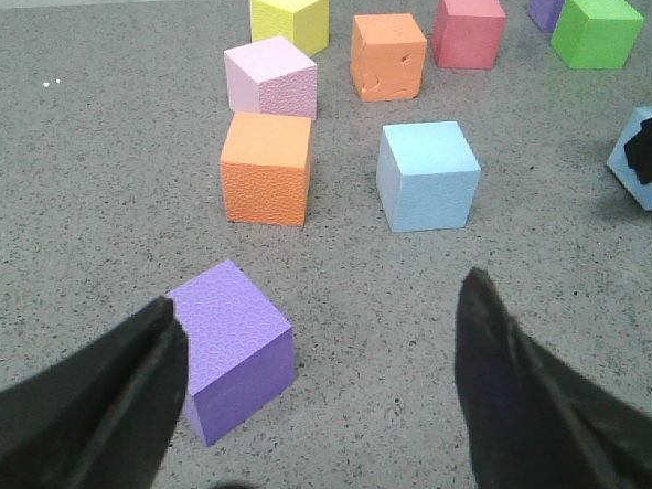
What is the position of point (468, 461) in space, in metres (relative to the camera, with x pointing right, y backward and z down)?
(0.077, -0.299, 0.117)

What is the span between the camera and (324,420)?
0.31m

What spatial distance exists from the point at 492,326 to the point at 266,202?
0.31 m

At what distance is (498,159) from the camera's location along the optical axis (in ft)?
1.57

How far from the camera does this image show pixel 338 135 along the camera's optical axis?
0.49 m

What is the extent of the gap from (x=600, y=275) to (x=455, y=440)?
17.4cm

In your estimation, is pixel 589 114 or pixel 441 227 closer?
pixel 441 227

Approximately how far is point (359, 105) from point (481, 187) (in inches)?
6.03

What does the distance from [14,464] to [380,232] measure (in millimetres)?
358

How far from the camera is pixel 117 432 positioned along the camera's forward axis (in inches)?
3.29

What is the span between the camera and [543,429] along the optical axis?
82 mm

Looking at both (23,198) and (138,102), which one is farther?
(138,102)

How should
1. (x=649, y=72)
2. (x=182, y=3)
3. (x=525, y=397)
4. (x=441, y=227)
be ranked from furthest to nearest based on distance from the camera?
(x=182, y=3) → (x=649, y=72) → (x=441, y=227) → (x=525, y=397)

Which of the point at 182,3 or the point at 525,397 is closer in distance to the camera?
the point at 525,397

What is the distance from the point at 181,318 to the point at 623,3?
1.878ft

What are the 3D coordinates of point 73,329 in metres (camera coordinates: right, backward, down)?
(-0.158, -0.346, 0.053)

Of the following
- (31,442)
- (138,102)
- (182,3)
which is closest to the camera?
(31,442)

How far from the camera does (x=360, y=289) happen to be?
374mm

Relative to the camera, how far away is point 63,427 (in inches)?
2.84

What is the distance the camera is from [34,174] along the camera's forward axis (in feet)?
1.45

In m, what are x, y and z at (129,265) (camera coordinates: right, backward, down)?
(-0.137, -0.382, 0.014)

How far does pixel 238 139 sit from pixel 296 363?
0.531ft

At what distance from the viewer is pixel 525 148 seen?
0.49 m
